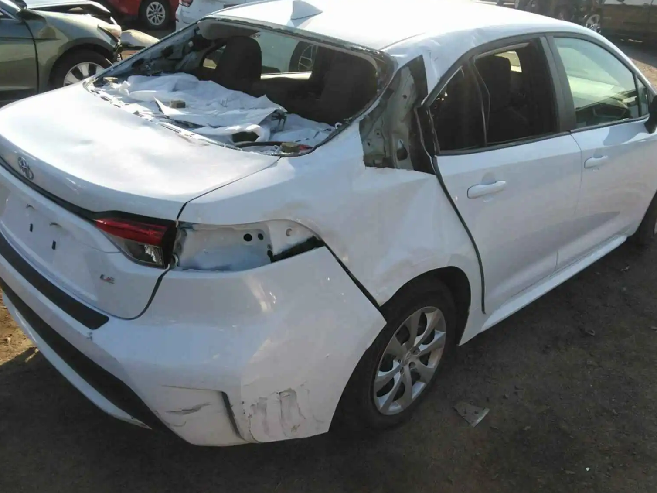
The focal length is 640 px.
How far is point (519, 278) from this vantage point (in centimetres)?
308

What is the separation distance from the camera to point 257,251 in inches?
76.0

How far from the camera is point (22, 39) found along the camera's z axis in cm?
580

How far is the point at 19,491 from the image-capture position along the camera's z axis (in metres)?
2.30

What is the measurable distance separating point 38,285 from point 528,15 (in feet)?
8.62

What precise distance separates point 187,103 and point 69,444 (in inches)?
59.7

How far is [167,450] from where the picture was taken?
101 inches

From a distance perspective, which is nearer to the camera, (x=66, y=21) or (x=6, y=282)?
(x=6, y=282)

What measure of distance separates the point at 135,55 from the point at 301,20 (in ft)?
3.42

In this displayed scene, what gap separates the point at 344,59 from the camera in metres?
2.68

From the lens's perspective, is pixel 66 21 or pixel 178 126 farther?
pixel 66 21

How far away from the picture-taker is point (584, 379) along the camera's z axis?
3168 millimetres

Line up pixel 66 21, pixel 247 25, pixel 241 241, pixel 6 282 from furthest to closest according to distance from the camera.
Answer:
pixel 66 21 > pixel 247 25 > pixel 6 282 > pixel 241 241

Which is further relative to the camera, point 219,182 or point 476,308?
point 476,308

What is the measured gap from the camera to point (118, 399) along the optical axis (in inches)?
80.8

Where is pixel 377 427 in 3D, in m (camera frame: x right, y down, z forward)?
(0.20, 0.73, 2.57)

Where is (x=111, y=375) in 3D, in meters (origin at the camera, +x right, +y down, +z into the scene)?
(-0.68, 0.41, 1.99)

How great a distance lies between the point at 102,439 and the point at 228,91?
1665 millimetres

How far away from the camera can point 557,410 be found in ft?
9.65

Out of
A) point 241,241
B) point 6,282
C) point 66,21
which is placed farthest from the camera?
point 66,21

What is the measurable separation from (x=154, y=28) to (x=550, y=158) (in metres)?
11.1

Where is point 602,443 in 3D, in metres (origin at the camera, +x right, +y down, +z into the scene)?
(1.18, 0.85, 2.76)

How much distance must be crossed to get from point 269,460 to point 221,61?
78.0 inches
